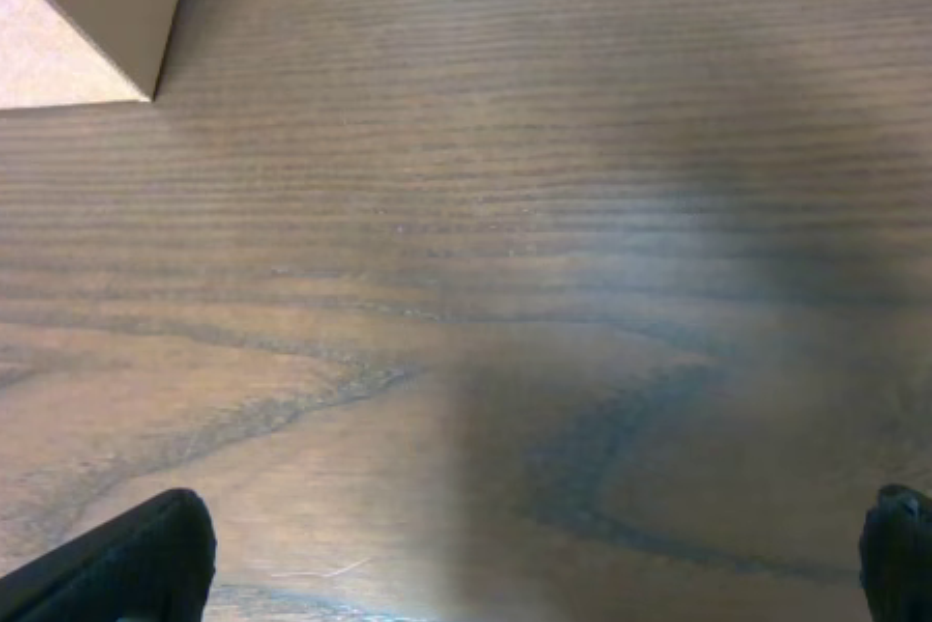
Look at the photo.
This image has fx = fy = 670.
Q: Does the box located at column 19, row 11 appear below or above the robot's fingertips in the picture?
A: above
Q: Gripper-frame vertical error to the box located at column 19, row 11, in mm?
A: up 66 mm
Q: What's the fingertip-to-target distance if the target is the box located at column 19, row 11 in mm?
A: 216 mm
